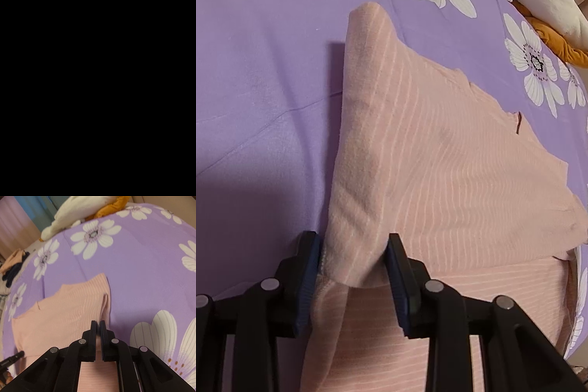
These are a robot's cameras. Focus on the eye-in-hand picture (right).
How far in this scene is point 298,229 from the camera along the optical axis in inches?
4.17

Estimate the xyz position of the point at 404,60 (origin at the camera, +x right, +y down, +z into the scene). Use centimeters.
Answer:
(1.0, -8.1, 12.9)

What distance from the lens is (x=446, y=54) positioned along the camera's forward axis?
8.99 inches

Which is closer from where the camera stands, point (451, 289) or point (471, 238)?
point (451, 289)

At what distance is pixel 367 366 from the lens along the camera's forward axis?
3.88 inches

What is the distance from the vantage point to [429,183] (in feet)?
0.466

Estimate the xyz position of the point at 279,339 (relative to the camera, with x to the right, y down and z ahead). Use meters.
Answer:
(-0.048, 0.067, 0.086)

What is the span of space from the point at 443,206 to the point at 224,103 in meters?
0.139

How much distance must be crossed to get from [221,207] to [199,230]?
0.016 m

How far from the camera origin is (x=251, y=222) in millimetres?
94

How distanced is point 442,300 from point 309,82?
0.449ft

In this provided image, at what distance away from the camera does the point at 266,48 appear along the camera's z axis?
0.118m

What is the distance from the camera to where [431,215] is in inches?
5.40

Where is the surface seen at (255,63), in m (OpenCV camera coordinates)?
(-0.080, -0.081, 0.111)

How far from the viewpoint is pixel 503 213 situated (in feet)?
0.594

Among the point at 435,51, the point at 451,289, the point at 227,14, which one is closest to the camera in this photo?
the point at 451,289

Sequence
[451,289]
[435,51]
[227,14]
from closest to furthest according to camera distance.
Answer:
1. [451,289]
2. [227,14]
3. [435,51]

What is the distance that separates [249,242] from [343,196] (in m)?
0.049

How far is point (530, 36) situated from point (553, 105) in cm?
18.5

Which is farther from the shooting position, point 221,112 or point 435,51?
point 435,51

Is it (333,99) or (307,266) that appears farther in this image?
(333,99)

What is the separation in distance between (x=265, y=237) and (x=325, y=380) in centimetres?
7.6

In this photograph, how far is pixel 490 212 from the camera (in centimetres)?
17.0
